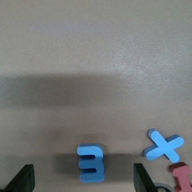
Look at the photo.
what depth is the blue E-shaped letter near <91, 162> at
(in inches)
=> The z-distance from the camera to the blue E-shaped letter near <91, 162> is 6.2 in.
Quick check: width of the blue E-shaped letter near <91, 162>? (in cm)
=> To grasp the blue E-shaped letter near <91, 162>, the gripper must open about 2.3 cm.
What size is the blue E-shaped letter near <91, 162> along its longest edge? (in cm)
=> The longest visible dimension of the blue E-shaped letter near <91, 162> is 3.7 cm.
